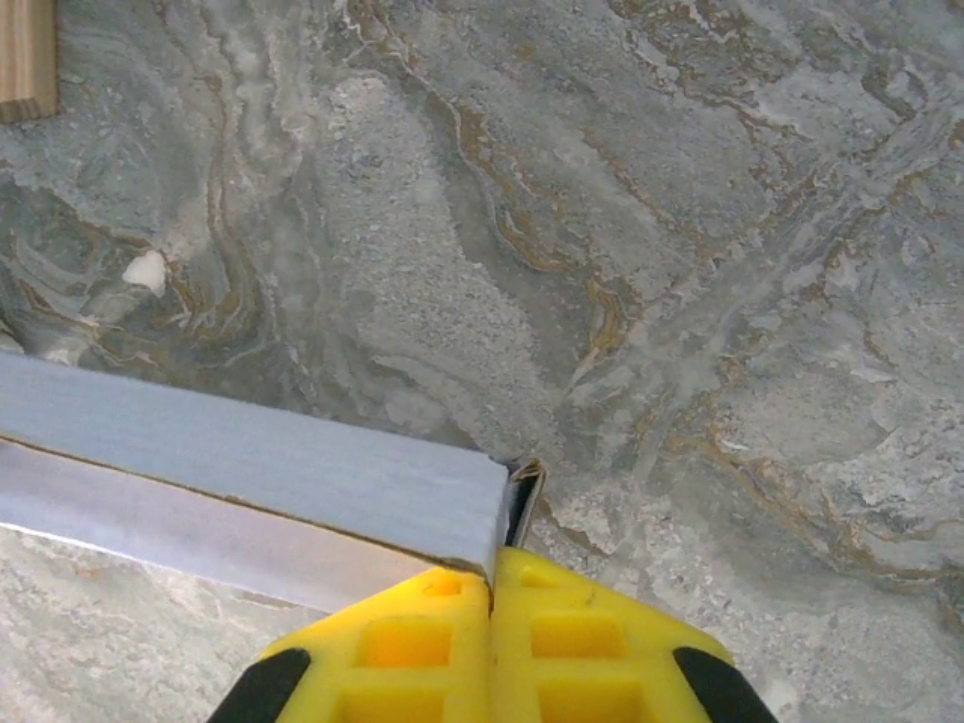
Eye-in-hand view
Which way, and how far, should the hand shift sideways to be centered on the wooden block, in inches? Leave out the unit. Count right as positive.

-8.0

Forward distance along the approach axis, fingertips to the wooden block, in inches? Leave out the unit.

8.5

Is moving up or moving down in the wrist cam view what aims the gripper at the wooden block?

up

